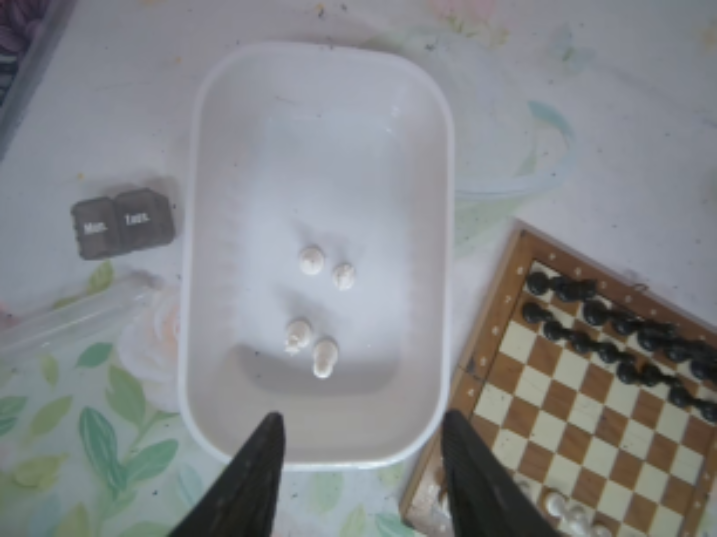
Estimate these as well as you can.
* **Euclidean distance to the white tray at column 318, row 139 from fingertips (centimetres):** 21
